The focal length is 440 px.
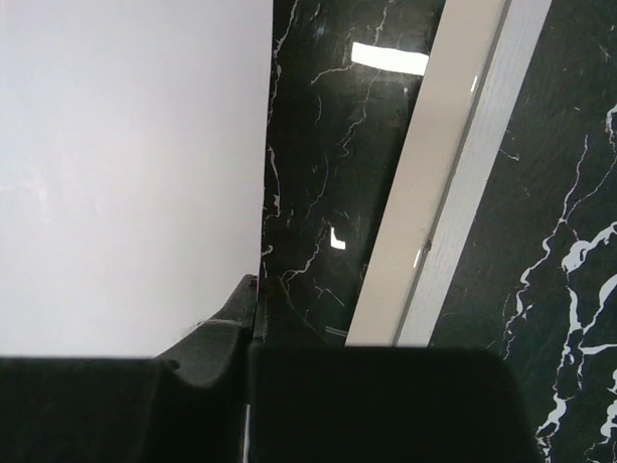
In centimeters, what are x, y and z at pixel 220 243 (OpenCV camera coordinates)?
(-5.8, 0.8, 28.4)

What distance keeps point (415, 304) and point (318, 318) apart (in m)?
0.064

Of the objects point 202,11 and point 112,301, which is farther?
point 112,301

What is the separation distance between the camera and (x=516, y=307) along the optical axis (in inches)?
10.95

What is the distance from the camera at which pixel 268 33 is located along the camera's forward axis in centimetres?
24.4

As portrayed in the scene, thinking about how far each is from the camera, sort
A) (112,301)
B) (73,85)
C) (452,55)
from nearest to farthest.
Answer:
1. (452,55)
2. (73,85)
3. (112,301)

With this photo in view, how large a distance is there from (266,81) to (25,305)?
238 mm

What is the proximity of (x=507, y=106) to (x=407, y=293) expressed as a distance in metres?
0.119

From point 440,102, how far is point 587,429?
0.239 m

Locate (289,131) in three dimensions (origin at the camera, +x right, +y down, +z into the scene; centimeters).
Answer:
(-1.2, -5.9, 25.9)

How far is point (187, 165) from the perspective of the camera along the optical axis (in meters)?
0.269

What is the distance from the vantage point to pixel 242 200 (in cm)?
27.4

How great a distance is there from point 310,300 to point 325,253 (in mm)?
35

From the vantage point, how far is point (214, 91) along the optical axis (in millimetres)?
254

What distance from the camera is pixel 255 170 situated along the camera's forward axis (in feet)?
0.876

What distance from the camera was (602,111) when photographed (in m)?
0.242

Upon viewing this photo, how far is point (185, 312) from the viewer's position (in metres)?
0.303

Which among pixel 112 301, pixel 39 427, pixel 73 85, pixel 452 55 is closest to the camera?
pixel 39 427

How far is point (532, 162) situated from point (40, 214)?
0.311 m

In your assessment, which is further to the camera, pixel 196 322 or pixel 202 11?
pixel 196 322

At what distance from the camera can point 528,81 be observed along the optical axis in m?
0.240

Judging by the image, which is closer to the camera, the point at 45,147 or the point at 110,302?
the point at 45,147

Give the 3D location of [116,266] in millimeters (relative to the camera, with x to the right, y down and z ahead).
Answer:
(-134, 24, 295)
